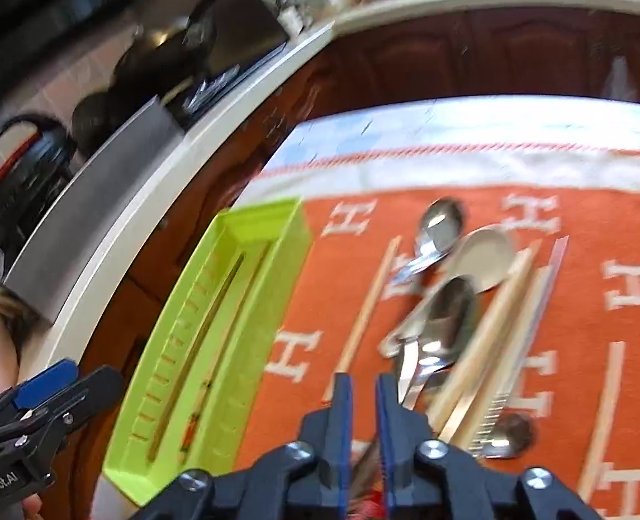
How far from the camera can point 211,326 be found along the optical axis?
328mm

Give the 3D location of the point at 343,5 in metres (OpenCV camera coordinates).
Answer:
(0.045, -0.846, 0.903)

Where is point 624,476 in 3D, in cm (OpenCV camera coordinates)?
(16.7, 11.8, 10.2)

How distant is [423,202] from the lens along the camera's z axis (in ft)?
1.024

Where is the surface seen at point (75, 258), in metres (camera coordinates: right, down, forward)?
(-0.322, -0.012, 0.366)

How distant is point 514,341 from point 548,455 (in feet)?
0.251

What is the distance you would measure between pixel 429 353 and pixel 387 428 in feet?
0.443

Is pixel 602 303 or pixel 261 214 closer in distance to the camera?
pixel 602 303

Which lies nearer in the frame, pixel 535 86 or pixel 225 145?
pixel 225 145

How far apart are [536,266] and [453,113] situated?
0.278 meters

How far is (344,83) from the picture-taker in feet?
2.827

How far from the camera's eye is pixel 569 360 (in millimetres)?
165

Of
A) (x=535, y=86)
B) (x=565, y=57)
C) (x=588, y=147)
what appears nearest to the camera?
(x=588, y=147)

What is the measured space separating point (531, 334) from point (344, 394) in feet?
0.507

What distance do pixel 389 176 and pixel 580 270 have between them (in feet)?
0.722

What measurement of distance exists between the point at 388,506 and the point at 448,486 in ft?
0.048

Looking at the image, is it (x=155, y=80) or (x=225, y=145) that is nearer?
(x=225, y=145)

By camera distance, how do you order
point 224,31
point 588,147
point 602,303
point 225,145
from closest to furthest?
point 602,303, point 588,147, point 225,145, point 224,31

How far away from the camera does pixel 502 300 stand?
20.4 cm

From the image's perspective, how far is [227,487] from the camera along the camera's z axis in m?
0.065

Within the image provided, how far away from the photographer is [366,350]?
23.9 centimetres

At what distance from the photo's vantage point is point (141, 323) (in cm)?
41.7

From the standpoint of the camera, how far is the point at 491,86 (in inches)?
29.42
